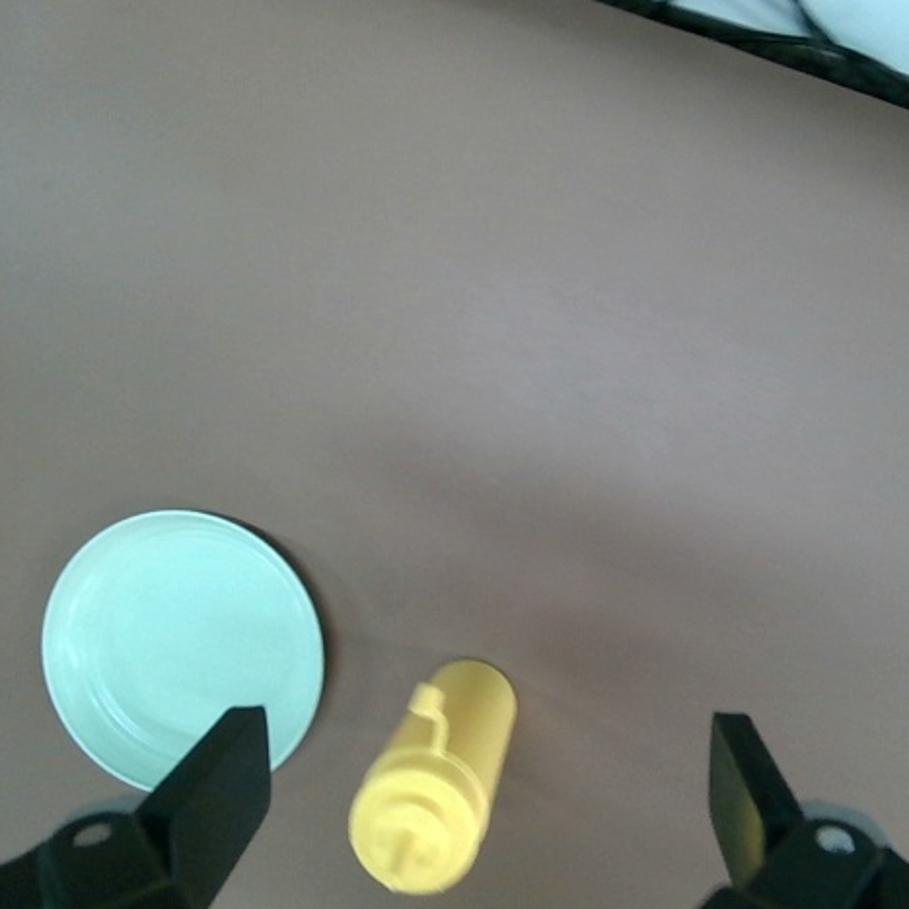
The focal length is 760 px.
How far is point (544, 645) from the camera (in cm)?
51.2
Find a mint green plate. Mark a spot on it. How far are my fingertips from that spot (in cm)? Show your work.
Where the fingertips would meet: at (496, 731), depth ≈ 16.4 cm
Mint green plate: at (180, 619), depth ≈ 52.5 cm
Forward = object depth - fingertip depth = 52.5 - 16.4 = 36.1 cm
Right of the fingertips ≈ -24.6 cm
Down from the fingertips ≈ 5.5 cm
Distance = sqrt(forward^2 + right^2 + down^2) = sqrt(36.1^2 + (-24.6)^2 + 5.5^2) = 44.0 cm
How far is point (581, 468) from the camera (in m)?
0.504
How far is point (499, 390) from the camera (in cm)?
50.6
